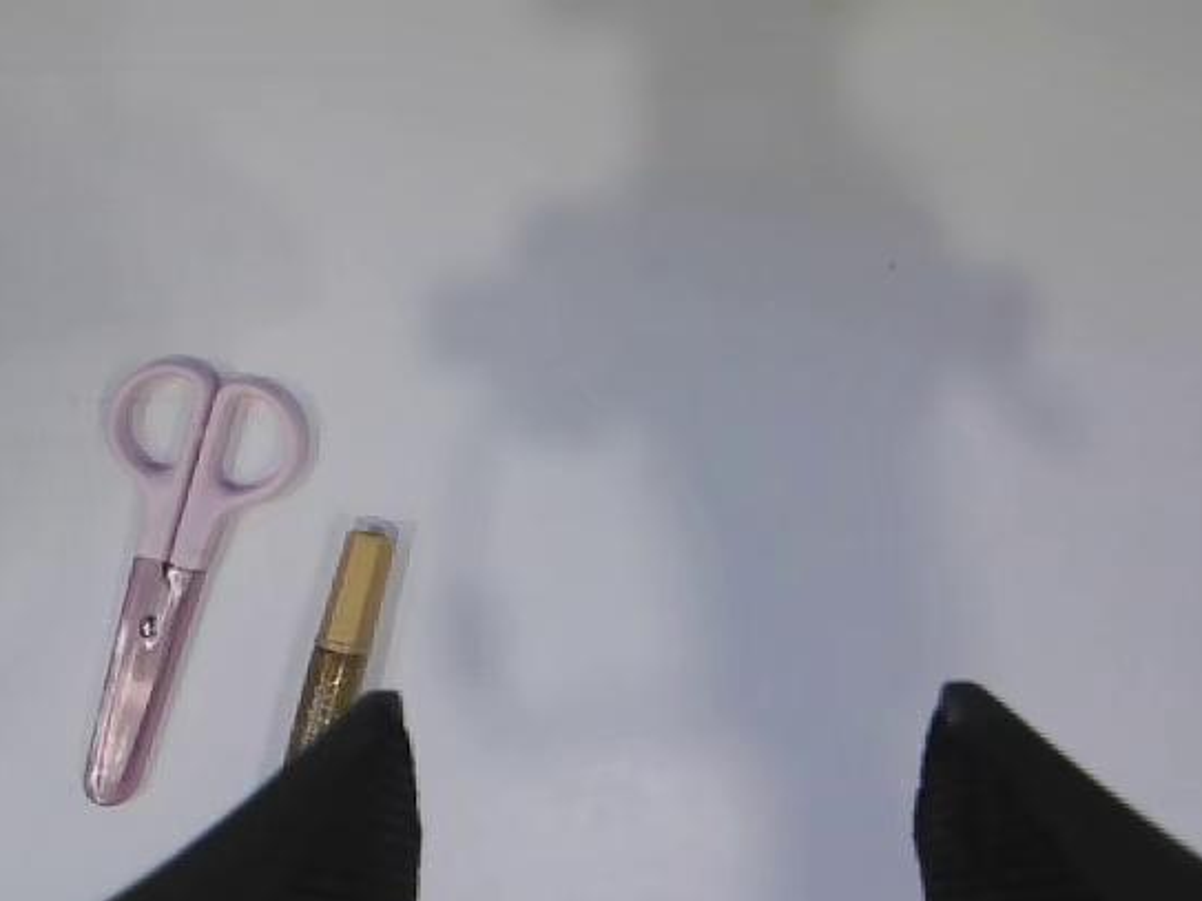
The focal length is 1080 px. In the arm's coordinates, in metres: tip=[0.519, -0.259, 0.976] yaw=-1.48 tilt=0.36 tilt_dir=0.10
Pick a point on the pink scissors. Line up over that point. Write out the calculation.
Pink scissors: at (171, 565)
Spot straight below the gripper: (652, 533)
Gap right in the image ≈ -0.132 m
Gap up in the image ≈ -0.008 m
Image right, in the arm's axes = (cos(yaw), sin(yaw)) = (cos(-1.48), sin(-1.48)) = (0.091, -0.996)
Image up, in the arm's axes = (-sin(yaw), cos(yaw)) = (0.996, 0.091)
Move = gap right * image right + gap up * image up = -0.132 * (0.091, -0.996) + (-0.008) * (0.996, 0.091) = (-0.020, 0.131) m
Target = tip + move = (0.519, -0.259) + (-0.020, 0.131) = (0.499, -0.128) m
Distance to move = sqrt((-0.020)^2 + 0.131^2) = 0.133 m
Lined up before the move (within 0.02 m)? 0.133 >= 0.02, so no
